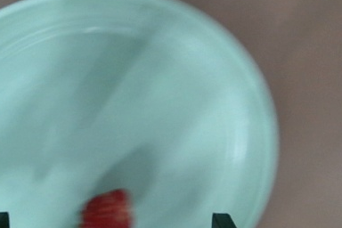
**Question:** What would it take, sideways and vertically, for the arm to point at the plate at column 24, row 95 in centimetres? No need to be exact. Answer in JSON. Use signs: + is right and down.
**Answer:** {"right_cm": -5, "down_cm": -6}

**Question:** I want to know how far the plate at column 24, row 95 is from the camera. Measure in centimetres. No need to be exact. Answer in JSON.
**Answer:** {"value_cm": 18}

